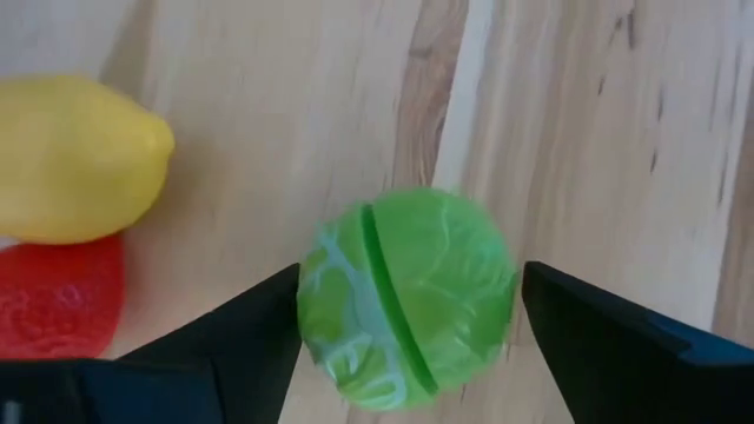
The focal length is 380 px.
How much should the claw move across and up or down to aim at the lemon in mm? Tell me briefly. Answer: 82 millimeters to the left and 37 millimeters up.
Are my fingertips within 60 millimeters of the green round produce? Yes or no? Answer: Yes
